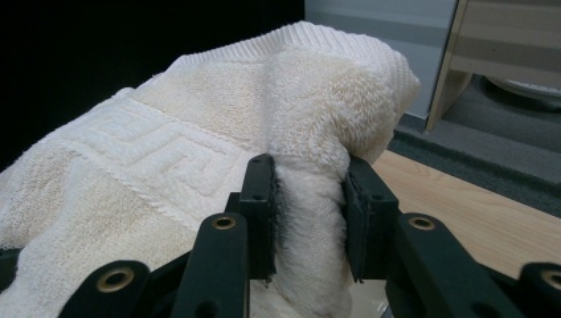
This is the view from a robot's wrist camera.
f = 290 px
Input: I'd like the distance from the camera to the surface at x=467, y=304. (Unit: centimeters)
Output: Around 4.6cm.
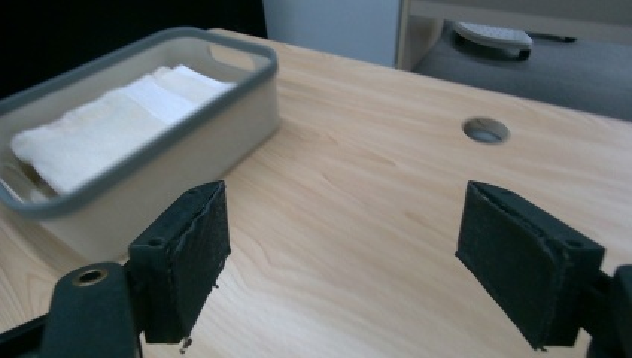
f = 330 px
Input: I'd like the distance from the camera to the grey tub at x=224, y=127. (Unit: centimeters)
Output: Around 30.8cm.
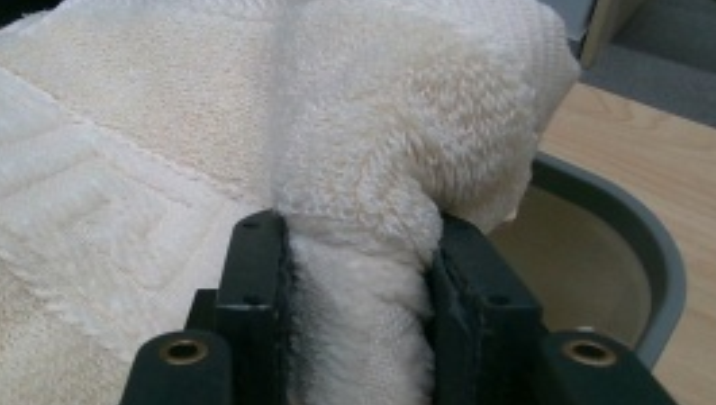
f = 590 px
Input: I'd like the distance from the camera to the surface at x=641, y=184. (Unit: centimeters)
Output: Around 31.0cm.
